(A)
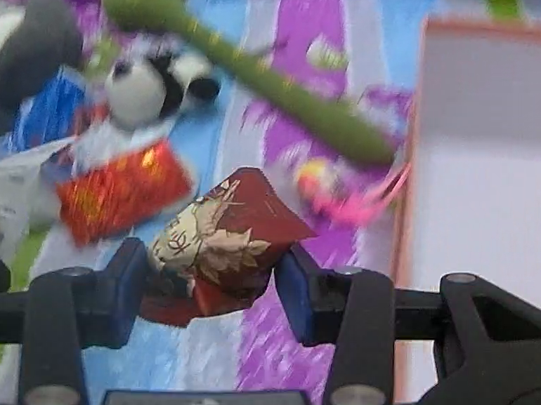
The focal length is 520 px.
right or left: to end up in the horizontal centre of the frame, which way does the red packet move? right
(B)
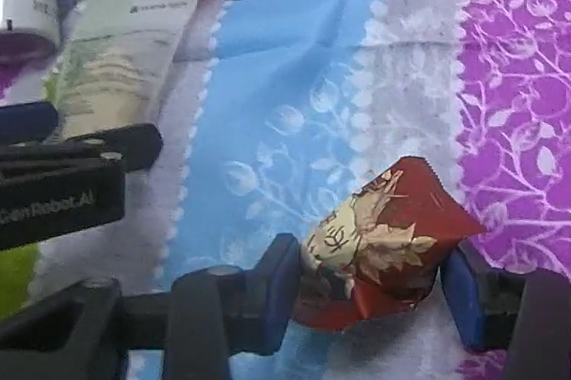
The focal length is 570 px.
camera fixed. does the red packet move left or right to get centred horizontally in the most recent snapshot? left
